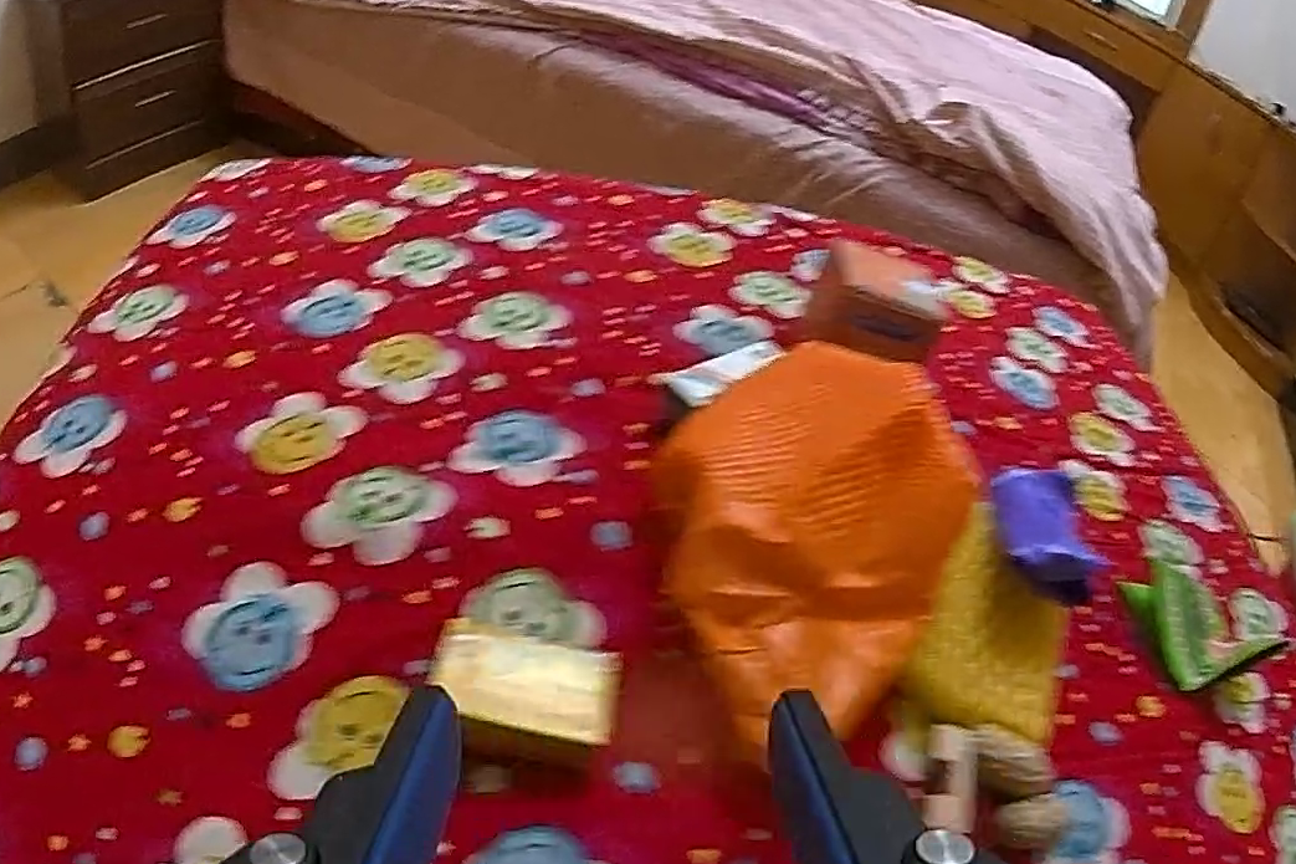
**What distance is the green packet near (1199, 620) from the camera at?
A) 124 mm B) 174 mm C) 342 mm D) 244 mm**
D

**How much jaw opening does the small gold box near (528, 695) require?
A) 28 mm B) 15 mm**
A

**What does the small gold box near (528, 695) measure lengthwise?
A) 79 mm B) 44 mm**
B

**Which of these two is further from the camera: the purple wrapper near (1044, 527), the orange carton near (876, 310)?
A) the purple wrapper B) the orange carton**
B

**The red flowered quilt near (236, 384) or the orange bag near (808, 509): which one is nearer the camera?
A) the red flowered quilt B) the orange bag**
B

